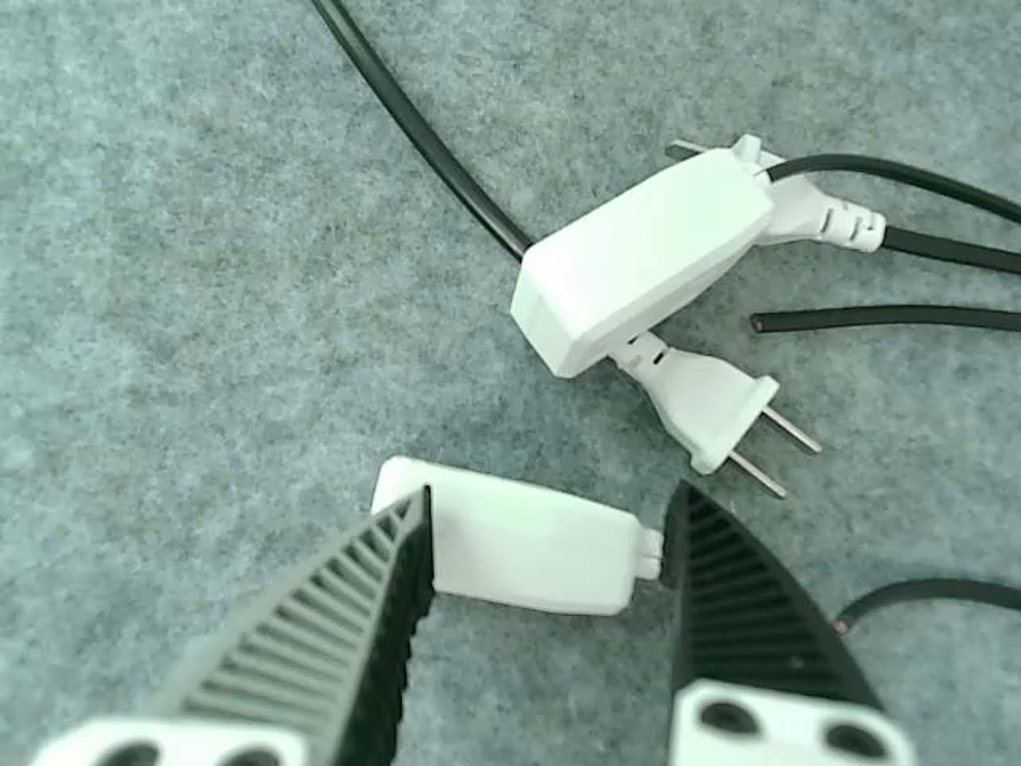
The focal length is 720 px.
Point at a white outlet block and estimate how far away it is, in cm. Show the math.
Location: (519, 556)
Opposite edges: (501, 603), (527, 483)
Span in pixels = √((527 - 501)² + (603 - 483)²) = 123 px
Actual span ≈ 2.2 cm
Depth = focal length × actual span / span in pixels = 720 × 2.2 / 123 = 12.9 cm
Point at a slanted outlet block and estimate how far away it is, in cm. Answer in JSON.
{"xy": [638, 264], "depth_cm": 13.5}
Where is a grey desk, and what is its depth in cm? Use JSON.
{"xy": [193, 240], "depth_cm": 15.6}
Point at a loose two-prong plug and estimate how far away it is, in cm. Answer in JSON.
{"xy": [718, 418], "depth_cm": 15.4}
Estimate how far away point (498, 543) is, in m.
0.129
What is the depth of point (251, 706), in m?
0.079
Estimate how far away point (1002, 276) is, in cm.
18.5
